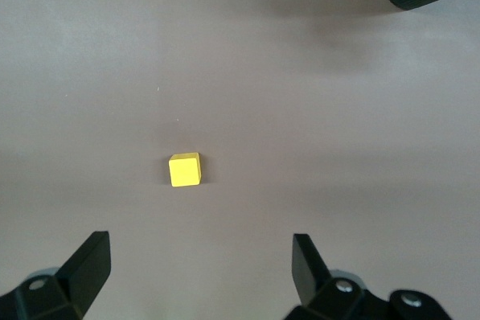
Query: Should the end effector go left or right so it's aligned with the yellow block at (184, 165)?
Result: My answer: left.
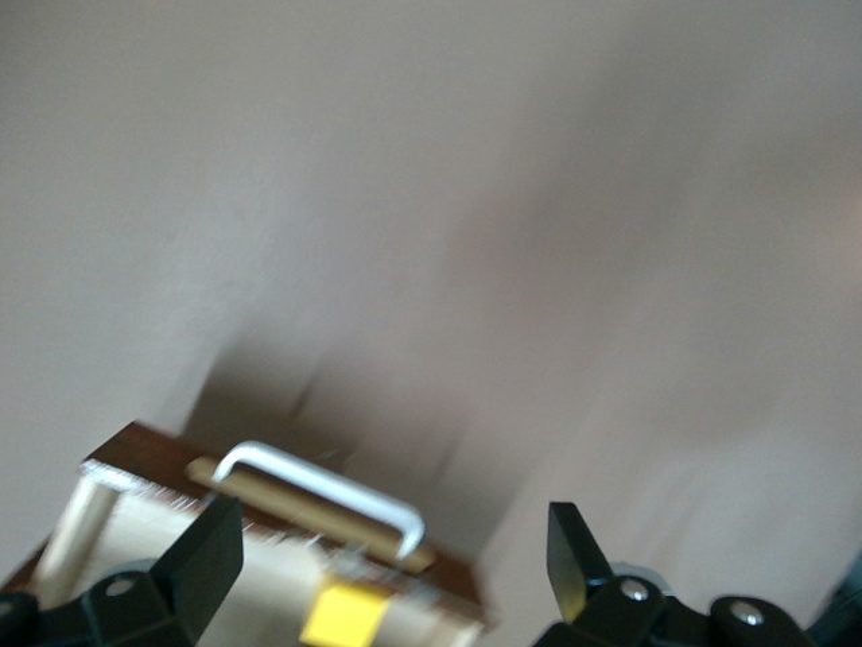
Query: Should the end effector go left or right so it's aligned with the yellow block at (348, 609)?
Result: My answer: left.
